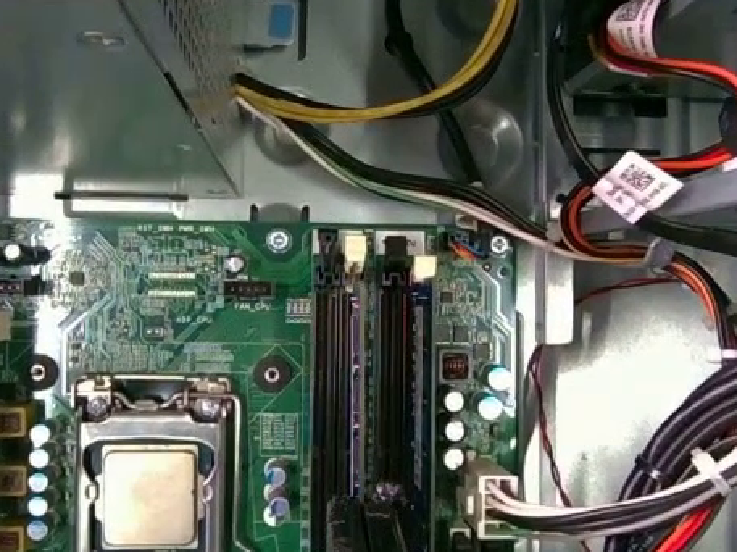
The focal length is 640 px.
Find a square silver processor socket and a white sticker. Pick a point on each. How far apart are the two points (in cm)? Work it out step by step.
Square silver processor socket: pixel (149, 502), depth ≈ 20.0 cm
White sticker: pixel (636, 188), depth ≈ 14.1 cm
Gap across the image ≈ 15.4 cm
Depth gap = 20.0 − 14.1 = 5.9 cm
Distance = √(gap across the image² + depth gap²) = √(15.4² + 5.9²) = 16.5 cm
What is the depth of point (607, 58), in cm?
16.9
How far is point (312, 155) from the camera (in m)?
0.205
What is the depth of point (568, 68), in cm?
21.8
